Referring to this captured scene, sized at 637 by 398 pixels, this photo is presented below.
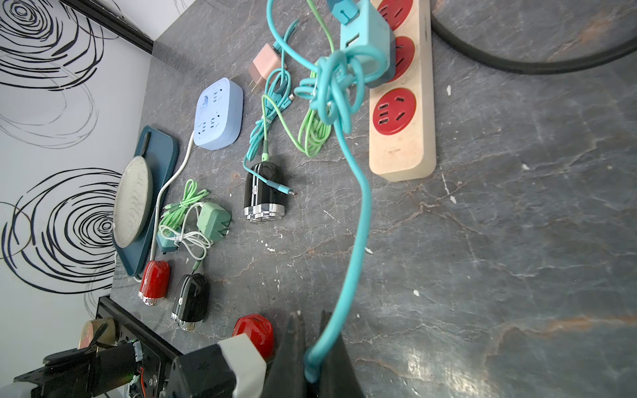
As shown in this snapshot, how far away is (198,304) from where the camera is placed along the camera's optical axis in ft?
1.080

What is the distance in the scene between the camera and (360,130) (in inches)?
9.36

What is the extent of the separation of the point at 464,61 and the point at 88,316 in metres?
0.937

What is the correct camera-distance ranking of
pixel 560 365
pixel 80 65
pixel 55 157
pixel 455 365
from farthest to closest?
1. pixel 80 65
2. pixel 55 157
3. pixel 455 365
4. pixel 560 365

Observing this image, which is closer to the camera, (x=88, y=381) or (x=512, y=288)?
(x=512, y=288)

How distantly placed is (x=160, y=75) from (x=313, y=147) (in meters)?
0.606

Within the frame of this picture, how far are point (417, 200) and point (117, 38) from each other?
0.938 metres

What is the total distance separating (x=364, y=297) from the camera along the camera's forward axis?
21.0cm

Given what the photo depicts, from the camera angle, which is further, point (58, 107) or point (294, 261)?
point (58, 107)

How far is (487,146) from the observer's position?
17.3 cm

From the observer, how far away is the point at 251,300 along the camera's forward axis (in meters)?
0.292

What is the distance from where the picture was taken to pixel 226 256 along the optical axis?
1.099 feet

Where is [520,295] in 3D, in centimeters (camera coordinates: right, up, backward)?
(14.1, -6.1, -15.1)

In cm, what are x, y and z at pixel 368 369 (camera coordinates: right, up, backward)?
(5.1, -14.3, -19.8)

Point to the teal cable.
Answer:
[359,241]

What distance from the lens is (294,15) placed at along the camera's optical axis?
326 mm

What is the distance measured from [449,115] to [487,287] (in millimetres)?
130

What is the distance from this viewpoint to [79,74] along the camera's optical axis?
1.968 feet
